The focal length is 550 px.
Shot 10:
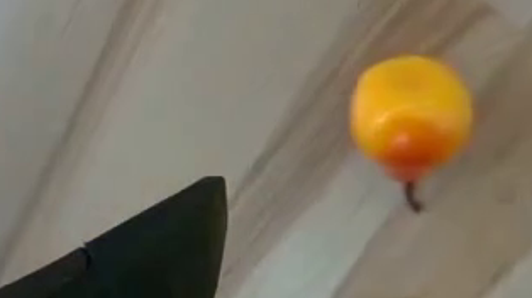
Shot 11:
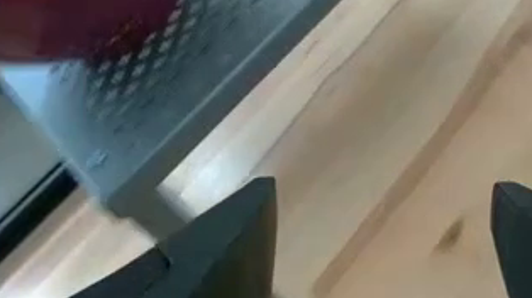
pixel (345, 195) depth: 32.1 centimetres.
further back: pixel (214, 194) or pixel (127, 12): Pixel (214, 194).
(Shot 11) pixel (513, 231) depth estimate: 9.1 centimetres.
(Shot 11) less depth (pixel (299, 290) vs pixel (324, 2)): Pixel (324, 2).
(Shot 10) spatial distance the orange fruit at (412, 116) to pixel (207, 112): 6.7 centimetres.
